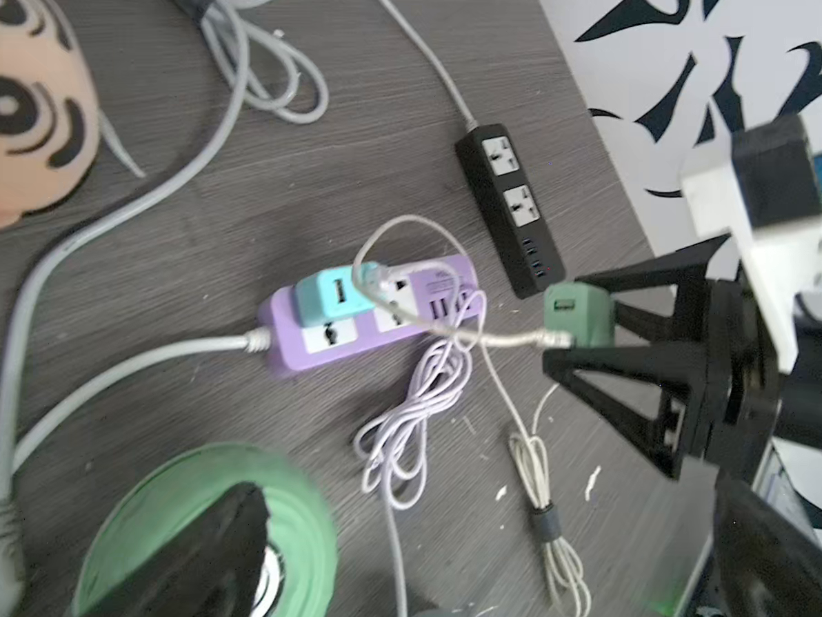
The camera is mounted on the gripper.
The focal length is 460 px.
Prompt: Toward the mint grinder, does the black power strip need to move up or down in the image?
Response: down

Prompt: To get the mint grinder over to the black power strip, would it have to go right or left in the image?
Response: right

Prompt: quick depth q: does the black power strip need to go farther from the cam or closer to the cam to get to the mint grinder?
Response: closer

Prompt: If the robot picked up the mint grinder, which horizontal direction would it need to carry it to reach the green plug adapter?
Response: right

